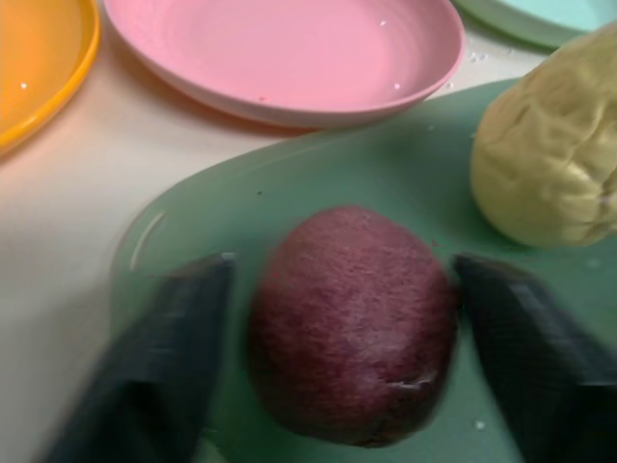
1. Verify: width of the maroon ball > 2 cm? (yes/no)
yes
